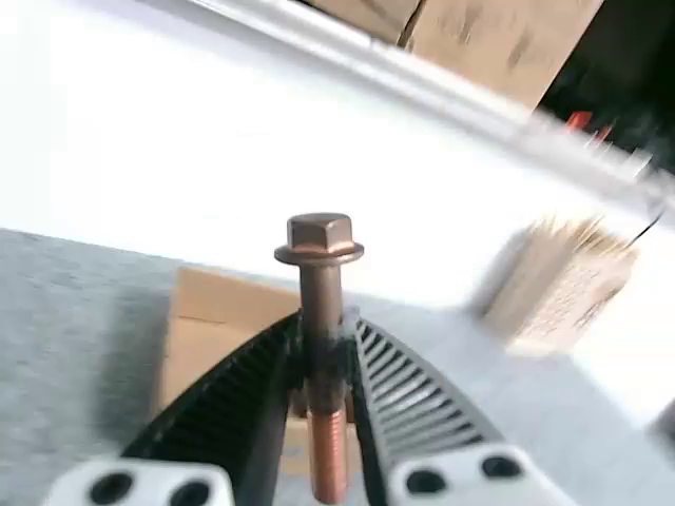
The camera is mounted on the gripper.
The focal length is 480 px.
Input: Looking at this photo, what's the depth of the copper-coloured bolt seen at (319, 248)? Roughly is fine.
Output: The depth is 5in.
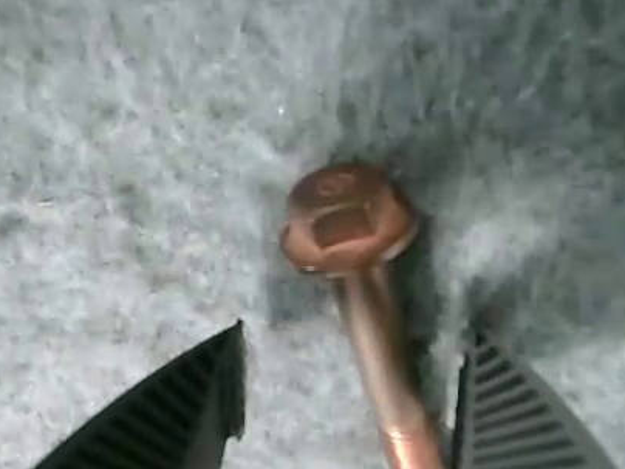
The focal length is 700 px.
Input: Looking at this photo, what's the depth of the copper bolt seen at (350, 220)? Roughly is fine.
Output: The depth is 4in.
